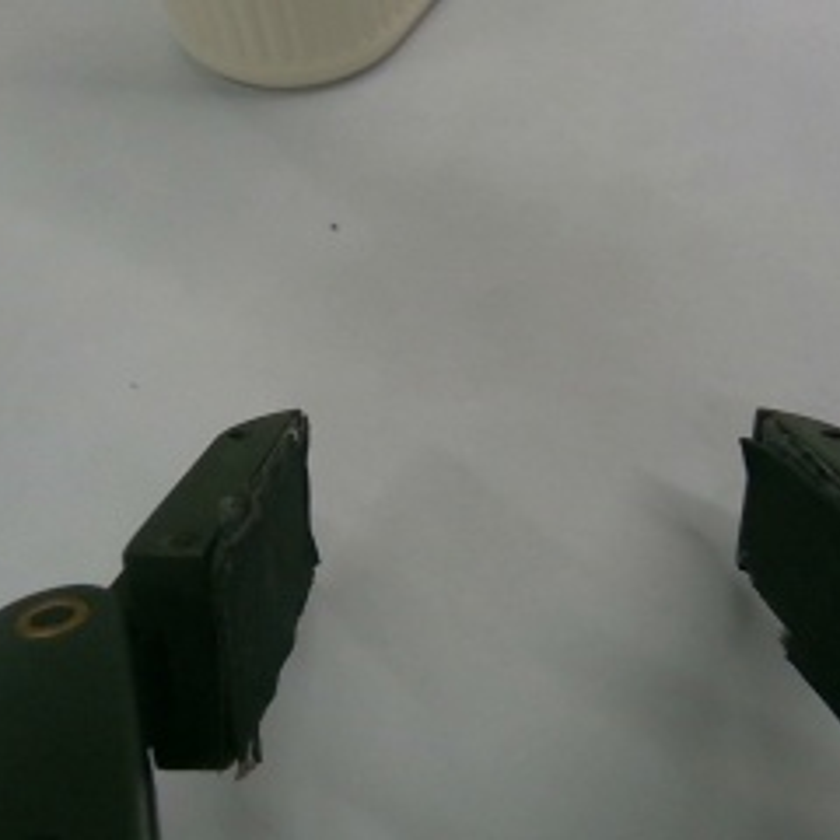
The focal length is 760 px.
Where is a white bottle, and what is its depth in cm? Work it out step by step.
Pixel: (267, 43)
Opposite edges: (183, 43), (397, 43)
Size in pixels = 397 - 183 = 214 px
Actual size ≈ 4.5 cm
Depth = focal length * actual size / size in pixels = 760 * 4.5 / 214 = 16.0 cm
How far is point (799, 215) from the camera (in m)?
0.141
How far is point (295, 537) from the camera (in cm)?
8.9
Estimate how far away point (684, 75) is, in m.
0.159
